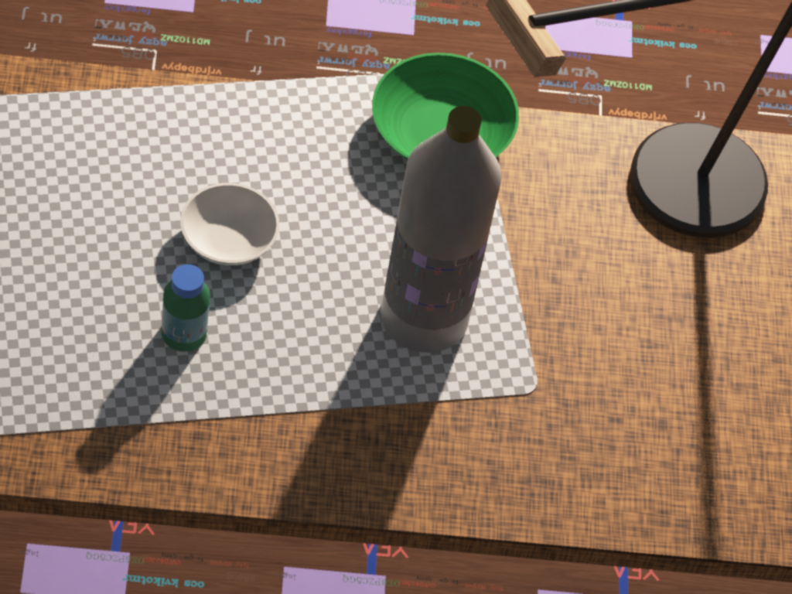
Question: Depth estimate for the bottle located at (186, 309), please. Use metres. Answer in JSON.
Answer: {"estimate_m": 2.46}

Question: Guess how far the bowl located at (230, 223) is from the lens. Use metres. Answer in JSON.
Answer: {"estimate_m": 2.60}

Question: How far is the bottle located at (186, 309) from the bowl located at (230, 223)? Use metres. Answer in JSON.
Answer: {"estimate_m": 0.17}

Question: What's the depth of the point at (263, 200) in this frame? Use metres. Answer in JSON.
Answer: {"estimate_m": 2.60}

